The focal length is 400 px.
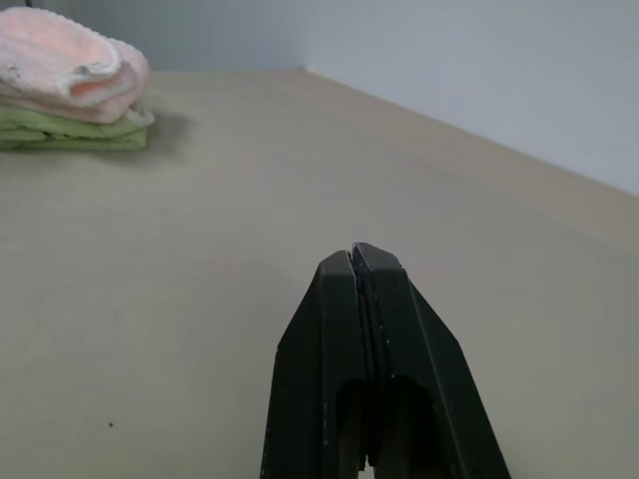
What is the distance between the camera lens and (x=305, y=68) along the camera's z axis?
83.6cm

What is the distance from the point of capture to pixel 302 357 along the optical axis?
6.2 centimetres

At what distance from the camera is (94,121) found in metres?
0.375

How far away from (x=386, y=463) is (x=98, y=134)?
1.355ft

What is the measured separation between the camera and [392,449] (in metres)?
0.063

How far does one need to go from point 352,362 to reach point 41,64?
1.364 ft

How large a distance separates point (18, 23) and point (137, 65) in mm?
109

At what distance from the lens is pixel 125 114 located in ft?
1.298

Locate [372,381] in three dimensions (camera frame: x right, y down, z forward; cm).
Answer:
(0.9, 2.2, 6.1)

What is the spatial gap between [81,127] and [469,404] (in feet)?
1.382

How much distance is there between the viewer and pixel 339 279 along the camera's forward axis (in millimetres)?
75

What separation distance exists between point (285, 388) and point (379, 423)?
0.68 inches

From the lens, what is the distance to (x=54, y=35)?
1.222 ft

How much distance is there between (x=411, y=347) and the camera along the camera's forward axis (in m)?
0.062

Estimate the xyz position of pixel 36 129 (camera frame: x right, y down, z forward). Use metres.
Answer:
(-0.257, -0.102, 0.362)

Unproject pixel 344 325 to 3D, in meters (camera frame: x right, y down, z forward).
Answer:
(0.005, 0.014, 0.066)

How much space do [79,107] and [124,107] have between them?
47mm

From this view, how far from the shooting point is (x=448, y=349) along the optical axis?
0.064 meters
